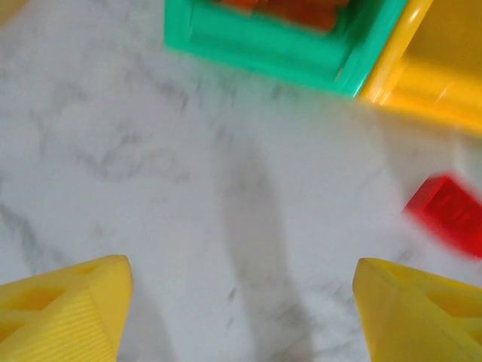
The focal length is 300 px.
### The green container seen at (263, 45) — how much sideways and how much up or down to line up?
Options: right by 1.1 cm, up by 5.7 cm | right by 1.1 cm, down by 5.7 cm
right by 1.1 cm, up by 5.7 cm

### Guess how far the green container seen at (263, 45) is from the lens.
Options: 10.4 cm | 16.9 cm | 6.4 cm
16.9 cm

